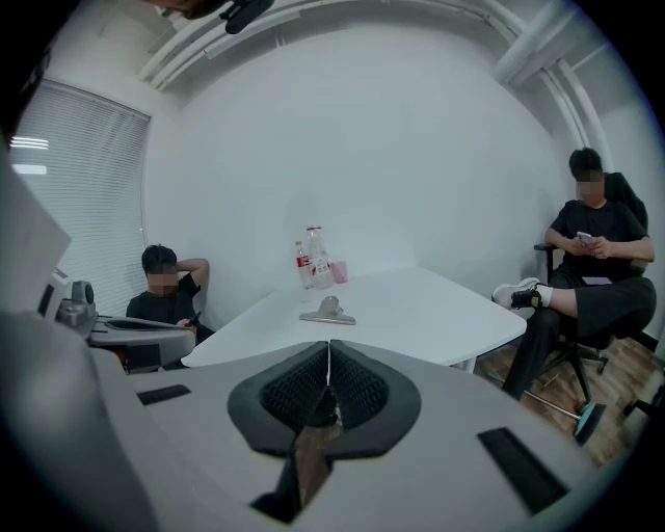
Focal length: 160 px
Depth reading at pixel (219, 201)? (in mm) Digits only.
846

Give me the depth of pixel (344, 232). (in mm) Digits only.
779

Between pixel (337, 337) and pixel (326, 200), what's the distance? (in mm) Digits only.
650

